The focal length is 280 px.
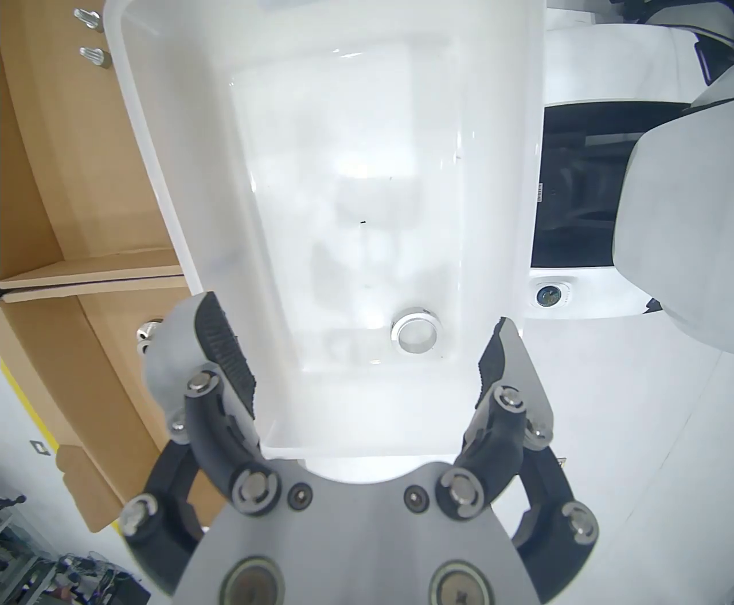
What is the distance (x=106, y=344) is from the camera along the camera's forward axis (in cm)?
30.7

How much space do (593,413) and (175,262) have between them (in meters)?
1.45

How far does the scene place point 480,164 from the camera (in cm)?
21.0

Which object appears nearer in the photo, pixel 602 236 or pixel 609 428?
pixel 602 236

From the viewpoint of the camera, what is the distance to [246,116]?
207mm

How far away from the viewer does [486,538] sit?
52 millimetres

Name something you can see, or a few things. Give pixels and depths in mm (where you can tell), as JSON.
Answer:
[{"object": "brown cardboard box", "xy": [69, 229], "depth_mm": 254}, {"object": "small silver metal ring", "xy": [416, 337]}, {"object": "clear plastic bin", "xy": [167, 189]}]

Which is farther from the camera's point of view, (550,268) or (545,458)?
(550,268)

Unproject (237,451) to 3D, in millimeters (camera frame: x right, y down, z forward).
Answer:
(-30, 37, 68)

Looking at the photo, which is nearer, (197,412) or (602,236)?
(197,412)

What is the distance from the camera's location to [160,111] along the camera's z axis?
141 mm

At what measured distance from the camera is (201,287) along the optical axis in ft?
0.55

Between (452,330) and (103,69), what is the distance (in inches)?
14.82

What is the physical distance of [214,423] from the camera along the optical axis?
7.1cm

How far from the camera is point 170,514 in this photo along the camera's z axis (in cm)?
6.3

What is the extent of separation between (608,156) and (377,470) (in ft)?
2.28

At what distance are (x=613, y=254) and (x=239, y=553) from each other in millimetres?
383

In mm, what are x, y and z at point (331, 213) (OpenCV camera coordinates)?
(-22, -79, 233)
